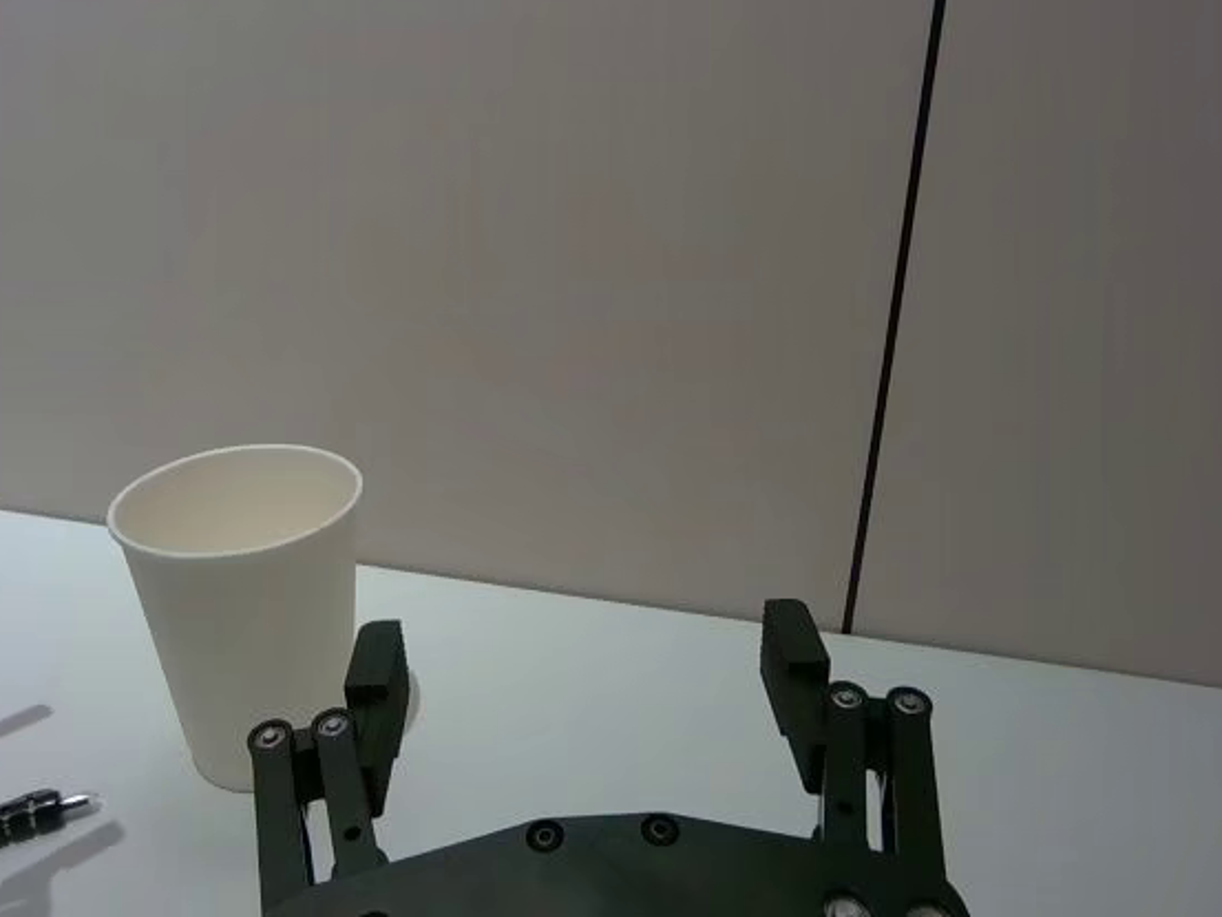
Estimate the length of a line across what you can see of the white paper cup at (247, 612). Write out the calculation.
True size ≈ 7.2 cm
Edge pixels: (156, 645), (353, 574)
Apparent size = sqrt((353 - 156)^2 + (645 - 574)^2) = 209 px
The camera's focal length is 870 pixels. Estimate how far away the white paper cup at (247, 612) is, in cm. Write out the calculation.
Distance = focal length * true size / apparent size = 870 * 7.2 / 209 = 30.0 cm
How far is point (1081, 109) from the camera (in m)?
0.33
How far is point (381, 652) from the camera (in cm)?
15.0
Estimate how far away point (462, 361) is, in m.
0.44
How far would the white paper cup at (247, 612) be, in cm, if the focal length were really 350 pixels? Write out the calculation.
Distance = focal length * true size / apparent size = 350 * 7.2 / 209 = 12.1 cm
